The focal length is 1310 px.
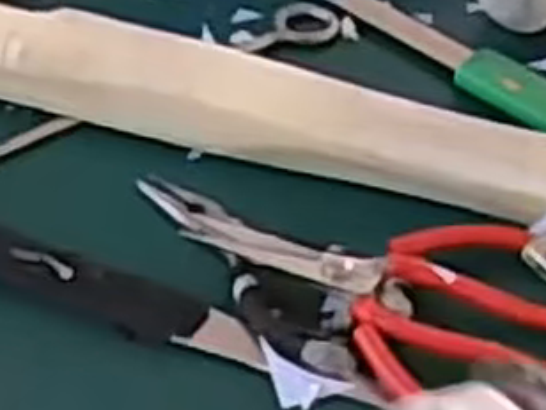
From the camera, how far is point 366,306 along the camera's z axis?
48.7 centimetres

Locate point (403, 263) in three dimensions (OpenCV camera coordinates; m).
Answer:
(0.050, 0.022, 0.498)

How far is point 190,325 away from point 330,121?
105 millimetres

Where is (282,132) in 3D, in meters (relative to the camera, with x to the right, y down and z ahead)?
(0.004, -0.029, 0.538)

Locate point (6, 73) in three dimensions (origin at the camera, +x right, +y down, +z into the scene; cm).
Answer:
(-11.0, -5.4, 56.5)

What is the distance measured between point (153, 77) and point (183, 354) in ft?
0.42

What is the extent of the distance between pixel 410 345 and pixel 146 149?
15.5 centimetres

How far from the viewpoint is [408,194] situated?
532 mm

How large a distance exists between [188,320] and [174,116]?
3.81 inches

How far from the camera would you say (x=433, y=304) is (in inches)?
19.72

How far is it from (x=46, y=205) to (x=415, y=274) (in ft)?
0.49

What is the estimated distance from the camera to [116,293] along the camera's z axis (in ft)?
1.64

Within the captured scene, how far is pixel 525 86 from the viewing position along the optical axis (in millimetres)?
583

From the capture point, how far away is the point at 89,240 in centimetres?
51.7

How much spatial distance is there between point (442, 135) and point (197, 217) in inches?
4.06

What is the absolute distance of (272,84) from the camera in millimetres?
546

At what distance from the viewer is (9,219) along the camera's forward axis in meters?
0.52

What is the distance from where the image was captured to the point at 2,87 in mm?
566
